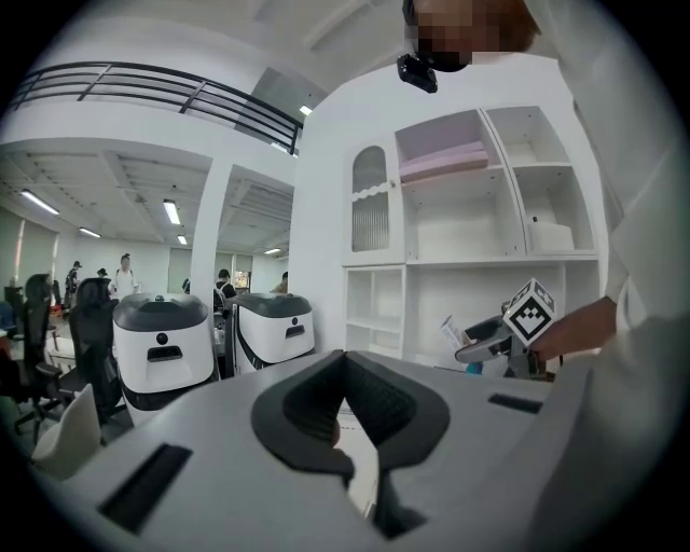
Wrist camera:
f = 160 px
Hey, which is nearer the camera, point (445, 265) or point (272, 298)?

Point (445, 265)

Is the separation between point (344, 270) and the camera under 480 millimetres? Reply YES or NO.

NO

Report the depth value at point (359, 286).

804 millimetres

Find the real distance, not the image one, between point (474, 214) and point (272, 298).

1264 millimetres

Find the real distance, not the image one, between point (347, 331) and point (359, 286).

228 millimetres

